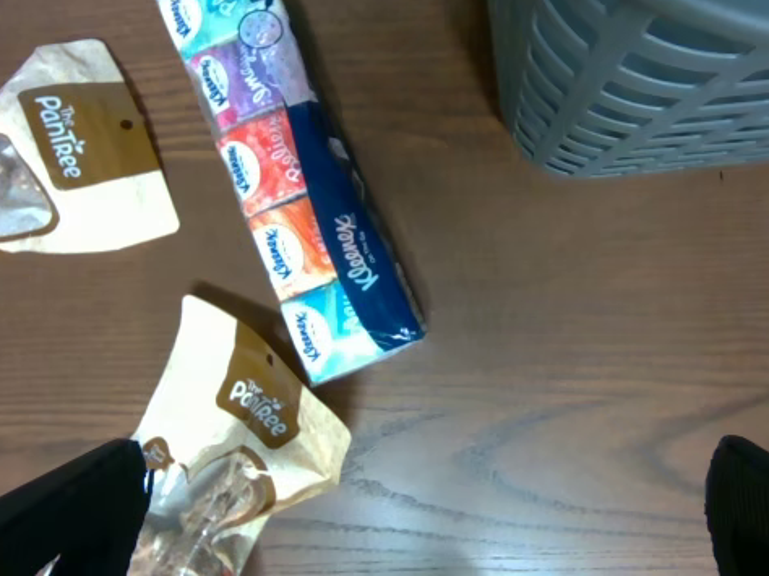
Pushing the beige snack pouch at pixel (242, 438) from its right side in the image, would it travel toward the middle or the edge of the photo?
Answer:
The edge
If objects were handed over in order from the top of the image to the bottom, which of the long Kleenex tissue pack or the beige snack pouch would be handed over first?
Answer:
The long Kleenex tissue pack
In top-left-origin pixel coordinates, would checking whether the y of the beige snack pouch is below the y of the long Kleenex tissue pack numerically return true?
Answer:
No
